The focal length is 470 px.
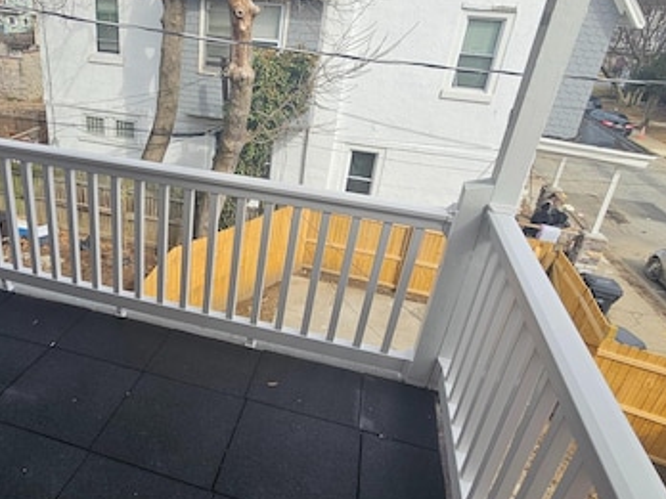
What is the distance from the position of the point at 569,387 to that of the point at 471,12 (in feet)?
22.1

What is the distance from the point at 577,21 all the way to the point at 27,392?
2206 mm

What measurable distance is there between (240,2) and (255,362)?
4.85m

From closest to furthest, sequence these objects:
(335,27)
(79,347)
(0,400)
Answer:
1. (0,400)
2. (79,347)
3. (335,27)

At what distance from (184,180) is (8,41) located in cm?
817

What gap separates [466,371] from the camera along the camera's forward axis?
189 cm

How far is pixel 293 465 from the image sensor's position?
1.71 meters

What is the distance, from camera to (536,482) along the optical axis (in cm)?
119

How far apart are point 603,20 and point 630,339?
3.68 m

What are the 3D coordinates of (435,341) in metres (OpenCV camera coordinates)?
(0.38, 0.37, 2.08)

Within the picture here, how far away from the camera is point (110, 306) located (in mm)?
2192

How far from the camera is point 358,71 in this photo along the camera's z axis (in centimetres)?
728

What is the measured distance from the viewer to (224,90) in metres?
6.59

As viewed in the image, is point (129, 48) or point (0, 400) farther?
point (129, 48)

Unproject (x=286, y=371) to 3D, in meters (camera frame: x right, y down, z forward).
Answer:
(-0.23, 0.53, 2.10)

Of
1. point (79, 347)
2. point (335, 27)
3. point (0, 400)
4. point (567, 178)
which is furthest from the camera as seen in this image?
point (567, 178)

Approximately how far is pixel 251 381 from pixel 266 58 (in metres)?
6.30

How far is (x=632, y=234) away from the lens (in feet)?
35.9

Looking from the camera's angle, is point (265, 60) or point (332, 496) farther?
point (265, 60)

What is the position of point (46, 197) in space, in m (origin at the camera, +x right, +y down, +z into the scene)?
(-1.36, -0.24, 2.01)

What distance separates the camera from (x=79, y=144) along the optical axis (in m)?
8.29

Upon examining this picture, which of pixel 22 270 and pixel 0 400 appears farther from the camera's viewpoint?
pixel 22 270

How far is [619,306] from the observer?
8044 mm
